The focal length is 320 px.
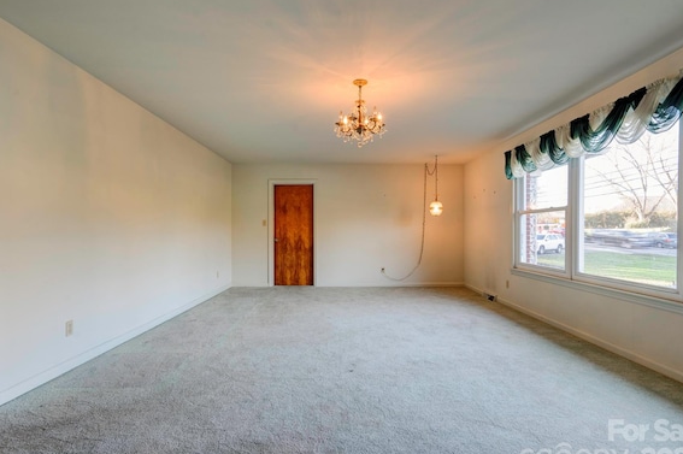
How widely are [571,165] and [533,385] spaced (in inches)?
99.5

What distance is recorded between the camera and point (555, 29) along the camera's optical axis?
2.14 m

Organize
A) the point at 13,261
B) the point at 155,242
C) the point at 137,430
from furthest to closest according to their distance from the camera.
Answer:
the point at 155,242
the point at 13,261
the point at 137,430

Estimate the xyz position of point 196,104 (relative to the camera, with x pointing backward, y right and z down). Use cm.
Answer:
(-345, -152, -129)

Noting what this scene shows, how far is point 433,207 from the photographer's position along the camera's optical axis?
5.99 metres

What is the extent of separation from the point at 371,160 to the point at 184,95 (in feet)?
11.9

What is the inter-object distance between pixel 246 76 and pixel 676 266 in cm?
375

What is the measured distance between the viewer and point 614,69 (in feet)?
8.77

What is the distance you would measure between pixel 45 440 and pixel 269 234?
485cm

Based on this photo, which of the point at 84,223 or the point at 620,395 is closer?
the point at 620,395

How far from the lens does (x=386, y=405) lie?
6.71 ft

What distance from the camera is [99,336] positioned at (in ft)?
9.53

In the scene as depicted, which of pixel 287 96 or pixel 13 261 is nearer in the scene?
pixel 13 261

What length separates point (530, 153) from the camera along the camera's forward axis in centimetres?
402

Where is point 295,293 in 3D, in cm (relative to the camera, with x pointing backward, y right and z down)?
(-576, -82, 119)

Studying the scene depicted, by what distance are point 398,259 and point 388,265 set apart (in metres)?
0.23

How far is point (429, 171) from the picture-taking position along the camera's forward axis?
255 inches

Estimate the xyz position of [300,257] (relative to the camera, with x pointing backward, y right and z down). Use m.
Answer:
(-6.52, -0.83, 0.62)

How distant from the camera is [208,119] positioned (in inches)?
155

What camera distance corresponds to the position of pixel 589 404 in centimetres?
202

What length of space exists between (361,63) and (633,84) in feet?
7.66

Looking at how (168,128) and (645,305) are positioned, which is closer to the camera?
(645,305)

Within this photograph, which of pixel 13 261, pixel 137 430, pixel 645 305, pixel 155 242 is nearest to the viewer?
pixel 137 430
